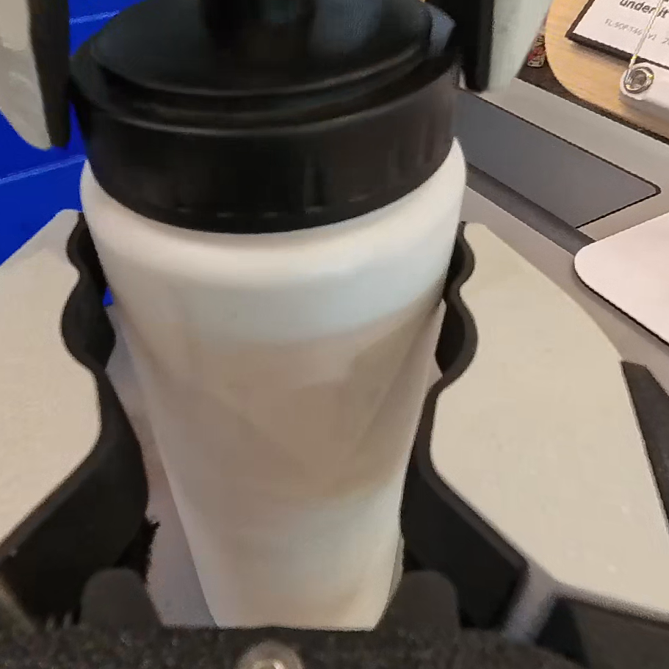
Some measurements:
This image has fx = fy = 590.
**Question:** Distance of pixel [108, 399] from the lens in centimetres? Just the number.
**Answer:** 8

**Question:** what depth is pixel [500, 514] at
Use centimetres. Just the number.
**Answer:** 7

**Question:** Checking: how far is pixel [200, 320] from my camera right now in centimetres? Just the number.
**Answer:** 9

**Question:** I'd like the distance from the camera to pixel [253, 652]. Use centimetres. Just the number.
**Answer:** 5

**Question:** Tell me the distance from the camera to pixel [662, 607]. Use centimetres. Just the number.
**Answer:** 7

**Question:** How far do you reckon pixel [253, 652] is from pixel [662, 607] in centimetres? Just the number.
**Answer:** 4

**Question:** In three-dimensional space, how far apart are pixel [200, 320] and pixel [500, 514] in centimetres? Just the number.
**Answer:** 5

